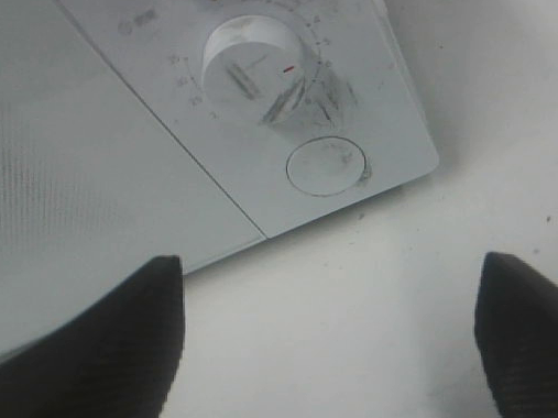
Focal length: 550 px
> Which is nearer to bumping into the top border of the picture: the round button at (x=325, y=166) or the round dial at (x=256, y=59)?
(1) the round dial
(2) the round button
(1)
> A caption banner slides in from one edge of the photo. From which edge, bottom or top, must it come to cover the round button at (x=325, y=166) before the round dial?
(1) top
(2) bottom
(2)
